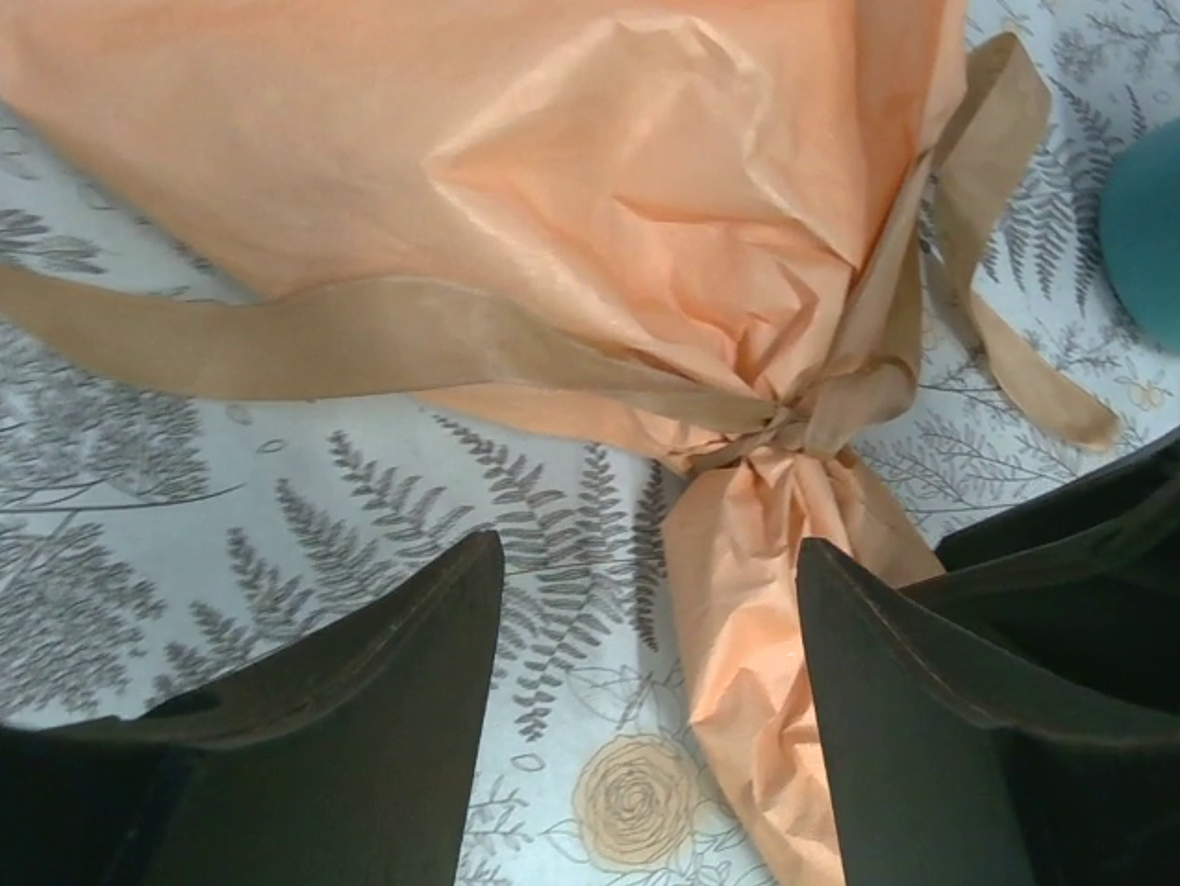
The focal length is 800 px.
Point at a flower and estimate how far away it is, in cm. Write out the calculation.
Pixel: (636, 788)
Endpoints: (575, 802), (699, 802)
Apparent span = 699 − 575 = 124 px
Actual span ≈ 3.9 cm
Depth = focal length × actual span / apparent span = 800 × 3.9 / 124 = 25.2 cm
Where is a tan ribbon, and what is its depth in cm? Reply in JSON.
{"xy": [380, 334], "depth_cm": 17.5}
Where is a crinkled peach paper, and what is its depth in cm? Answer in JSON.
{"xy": [630, 165], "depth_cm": 19.1}
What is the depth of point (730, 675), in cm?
21.7
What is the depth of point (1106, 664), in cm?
16.5
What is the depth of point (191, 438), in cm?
21.4
